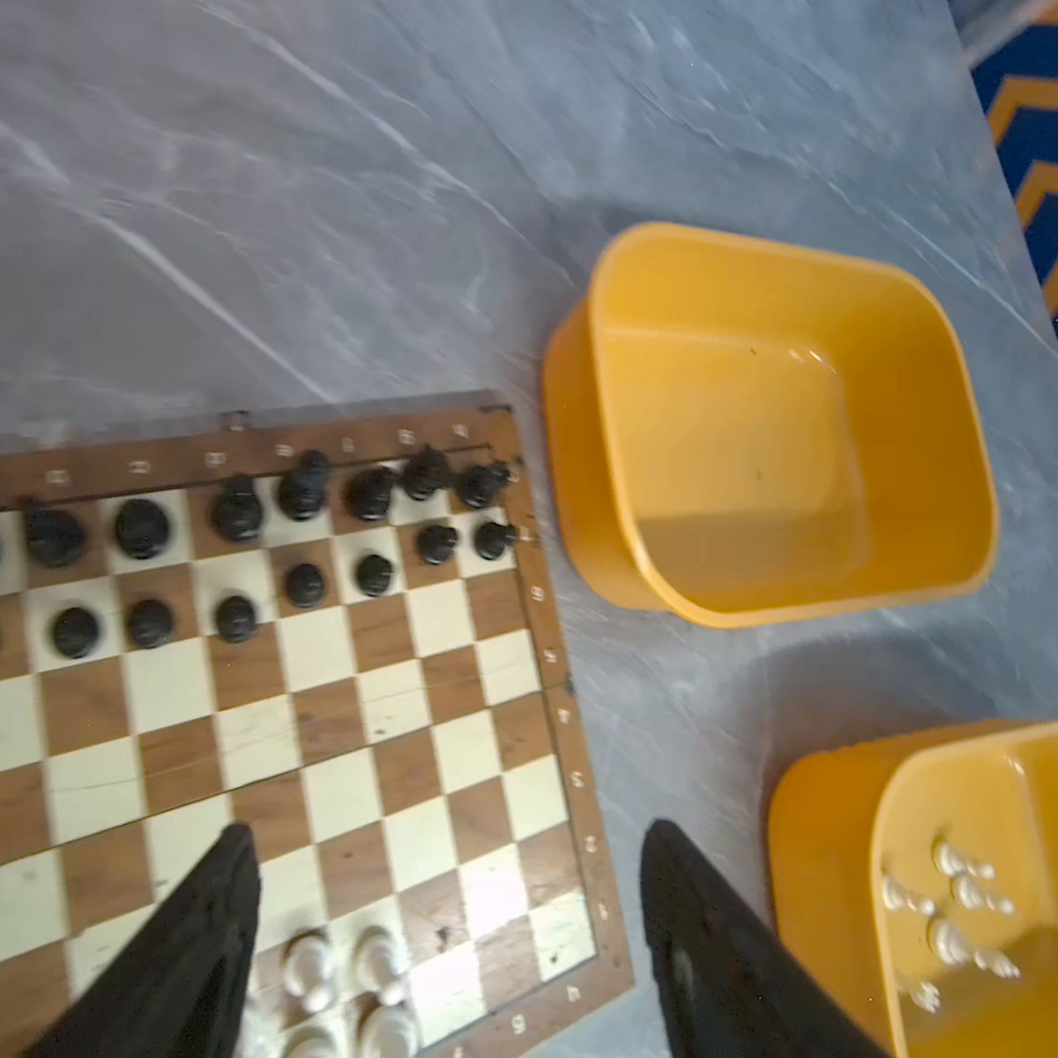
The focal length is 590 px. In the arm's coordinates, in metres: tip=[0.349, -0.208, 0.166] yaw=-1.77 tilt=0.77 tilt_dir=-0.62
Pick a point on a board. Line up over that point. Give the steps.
Board: at (377, 733)
Where the gripper would land: (311, 751)
Gap right in the image ~ 0.025 m
Gap up in the image ~ 0.005 m
Image right, in the arm's axes = (cos(yaw), sin(yaw)) = (cos(-1.77), sin(-1.77)) = (-0.198, -0.980)
Image up, in the arm's axes = (-sin(yaw), cos(yaw)) = (0.980, -0.198)
Move = gap right * image right + gap up * image up = 0.025 * (-0.198, -0.980) + 0.005 * (0.980, -0.198) = (0.000, -0.025) m
Goal = tip + move = (0.349, -0.208) + (0.000, -0.025) = (0.349, -0.233) m
Length of the move = sqrt(0.000**2 + (-0.025)**2) = 0.025 m
Lined up to begin with (within 0.02 m)? 0.025 >= 0.02, so no
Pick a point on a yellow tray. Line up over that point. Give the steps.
Yellow tray: at (765, 420)
Where the gripper would land: (311, 751)
Gap right in the image ~ 0.258 m
Gap up in the image ~ 0.157 m
Image right, in the arm's axes = (cos(yaw), sin(yaw)) = (cos(-1.77), sin(-1.77)) = (-0.198, -0.980)
Image up, in the arm's axes = (-sin(yaw), cos(yaw)) = (0.980, -0.198)
Move = gap right * image right + gap up * image up = 0.258 * (-0.198, -0.980) + 0.157 * (0.980, -0.198) = (0.103, -0.284) m
Goal = tip + move = (0.349, -0.208) + (0.103, -0.284) = (0.452, -0.492) m
Length of the move = sqrt(0.103**2 + (-0.284)**2) = 0.302 m
Lined up to begin with (within 0.02 m)? 0.302 >= 0.02, so no
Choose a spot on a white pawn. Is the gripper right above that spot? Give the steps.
White pawn: at (307, 972)
Where the gripper would land: (311, 751)
Gap right in the image ~ 0.001 m
Gap up in the image ~ -0.065 m
Image right, in the arm's axes = (cos(yaw), sin(yaw)) = (cos(-1.77), sin(-1.77)) = (-0.198, -0.980)
Image up, in the arm's axes = (-sin(yaw), cos(yaw)) = (0.980, -0.198)
Move = gap right * image right + gap up * image up = 0.001 * (-0.198, -0.980) + (-0.065) * (0.980, -0.198) = (-0.064, 0.012) m
Goal = tip + move = (0.349, -0.208) + (-0.064, 0.012) = (0.285, -0.196) m
Length of the move = sqrt((-0.064)**2 + 0.012**2) = 0.065 m
Lined up (within 0.02 m)? 0.065 >= 0.02, so no
